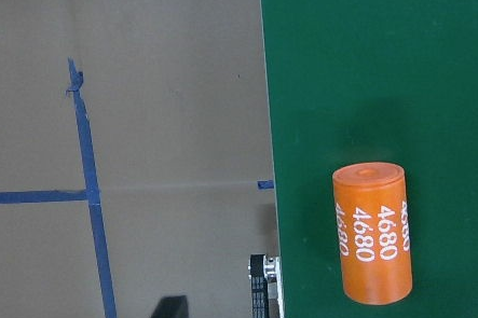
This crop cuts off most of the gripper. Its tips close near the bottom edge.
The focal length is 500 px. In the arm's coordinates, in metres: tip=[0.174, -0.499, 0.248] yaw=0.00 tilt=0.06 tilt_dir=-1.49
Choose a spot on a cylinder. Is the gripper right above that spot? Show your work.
Cylinder: pixel (368, 189)
Going straight down, the gripper lands at: (319, 171)
Offset right in the picture ≈ 0.028 m
Offset up in the picture ≈ -0.002 m
Picture right, in the arm's axes = (cos(yaw), sin(yaw)) = (cos(0.00), sin(0.00)) = (1.000, 0.000)
Picture up, in the arm's axes = (-sin(yaw), cos(yaw)) = (0.000, 1.000)
Move = offset right × picture right + offset up × picture up = 0.028 × (1.000, 0.000) + (-0.002) × (0.000, 1.000) = (0.028, -0.002) m
Target = tip + move = (0.174, -0.499) + (0.028, -0.002) = (0.202, -0.501) m
Length of the move = √(0.028² + (-0.002)²) = 0.028 m
Lined up (within 0.02 m)? 0.028 ≥ 0.02, so no
